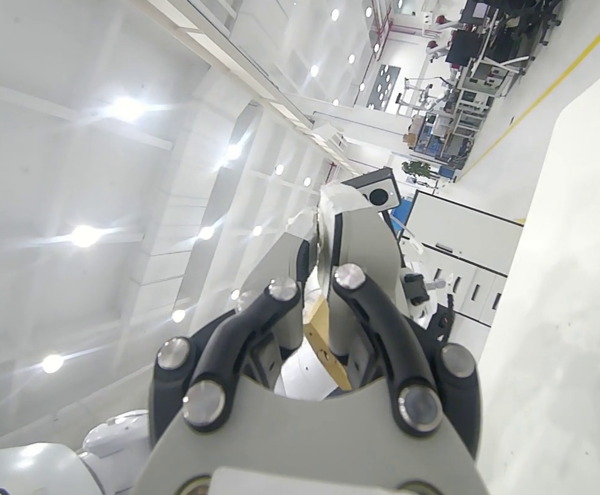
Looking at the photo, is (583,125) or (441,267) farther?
(441,267)

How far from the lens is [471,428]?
0.068m

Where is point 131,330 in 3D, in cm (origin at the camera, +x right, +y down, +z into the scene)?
(-213.5, 106.5, 380.9)

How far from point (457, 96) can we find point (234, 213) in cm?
477.8

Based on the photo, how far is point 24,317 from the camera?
2.615 meters

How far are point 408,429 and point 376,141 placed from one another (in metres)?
5.825

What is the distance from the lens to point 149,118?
9.208 ft

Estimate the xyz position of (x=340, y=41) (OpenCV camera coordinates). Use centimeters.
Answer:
(78.4, -387.2, 498.7)

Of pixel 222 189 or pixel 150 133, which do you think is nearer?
pixel 150 133

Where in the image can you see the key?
[324, 256]

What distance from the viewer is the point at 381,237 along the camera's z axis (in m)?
0.105

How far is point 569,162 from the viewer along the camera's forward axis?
41.4 centimetres

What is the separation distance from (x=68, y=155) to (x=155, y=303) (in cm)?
218.0

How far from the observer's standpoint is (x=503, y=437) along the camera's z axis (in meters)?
0.390

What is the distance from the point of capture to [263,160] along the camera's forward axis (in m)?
4.626

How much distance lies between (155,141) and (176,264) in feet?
5.507

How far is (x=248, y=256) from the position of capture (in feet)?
17.300

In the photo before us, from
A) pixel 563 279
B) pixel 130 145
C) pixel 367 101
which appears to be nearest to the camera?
pixel 563 279
